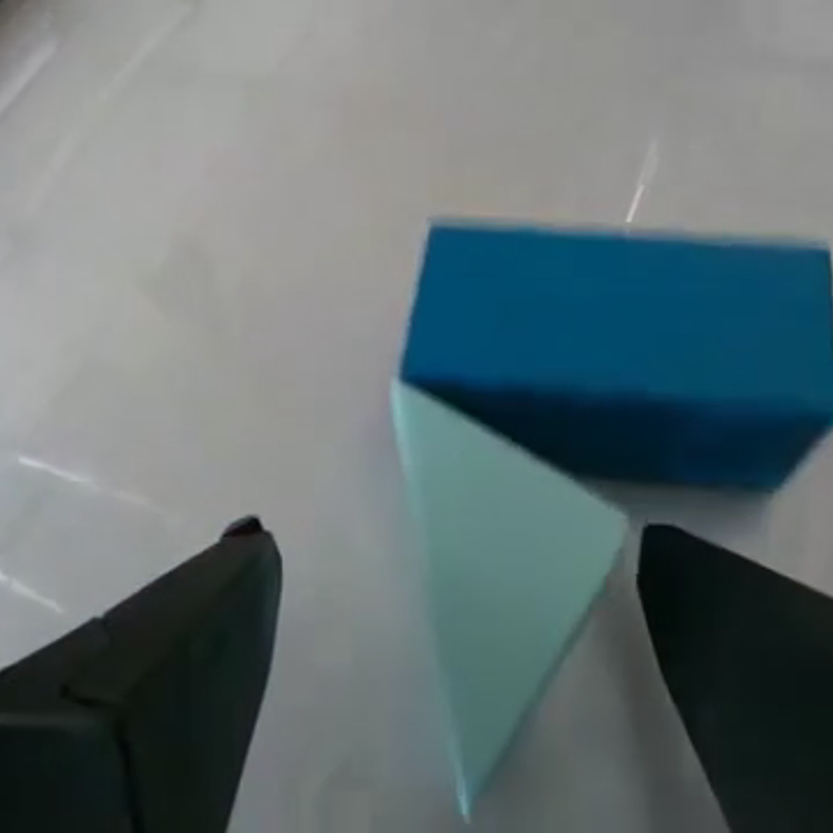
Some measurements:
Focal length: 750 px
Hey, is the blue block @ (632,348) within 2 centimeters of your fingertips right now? no
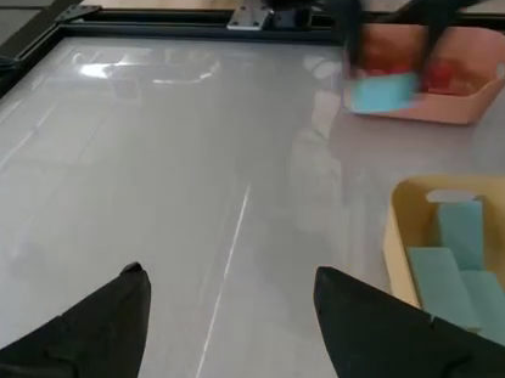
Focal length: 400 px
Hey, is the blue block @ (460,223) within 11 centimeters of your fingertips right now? no
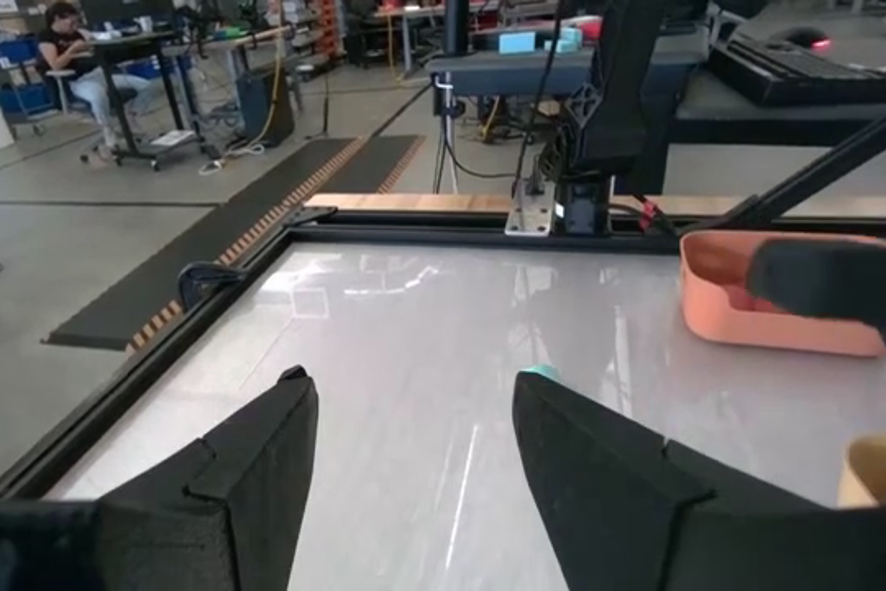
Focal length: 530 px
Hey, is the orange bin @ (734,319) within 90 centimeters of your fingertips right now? yes
